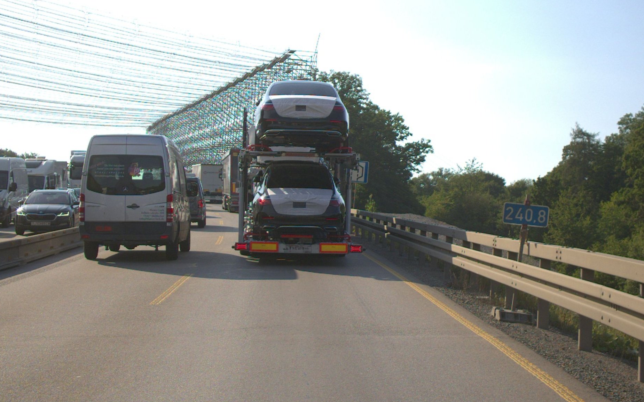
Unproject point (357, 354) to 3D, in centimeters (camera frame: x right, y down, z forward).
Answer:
(33, 139, 1088)

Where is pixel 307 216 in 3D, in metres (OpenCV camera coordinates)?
(-0.28, 0.30, 22.95)

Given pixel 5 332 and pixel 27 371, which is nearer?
pixel 27 371

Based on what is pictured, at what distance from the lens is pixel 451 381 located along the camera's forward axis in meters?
9.34

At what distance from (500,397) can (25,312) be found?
757cm

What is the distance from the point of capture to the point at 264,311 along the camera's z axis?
47.9 feet

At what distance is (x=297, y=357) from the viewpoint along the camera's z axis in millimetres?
10784

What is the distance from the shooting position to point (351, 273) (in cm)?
2191

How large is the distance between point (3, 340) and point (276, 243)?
461 inches

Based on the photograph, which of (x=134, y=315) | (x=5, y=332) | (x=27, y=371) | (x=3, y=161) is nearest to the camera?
(x=27, y=371)

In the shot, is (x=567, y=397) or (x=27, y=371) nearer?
(x=567, y=397)

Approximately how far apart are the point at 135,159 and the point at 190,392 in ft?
51.7

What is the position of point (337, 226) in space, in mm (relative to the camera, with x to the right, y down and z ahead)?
(306, 502, 23232)

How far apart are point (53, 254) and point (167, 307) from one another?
10639mm

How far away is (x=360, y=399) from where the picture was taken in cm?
852

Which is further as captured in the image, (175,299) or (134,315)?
(175,299)

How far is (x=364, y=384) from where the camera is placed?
9.14 m

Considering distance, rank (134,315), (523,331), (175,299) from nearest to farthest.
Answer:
1. (523,331)
2. (134,315)
3. (175,299)

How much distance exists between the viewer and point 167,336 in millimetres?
12152

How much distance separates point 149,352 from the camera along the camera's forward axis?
11.0 m

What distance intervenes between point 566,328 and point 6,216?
27777mm

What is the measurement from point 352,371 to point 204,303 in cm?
607

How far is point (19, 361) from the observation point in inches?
402
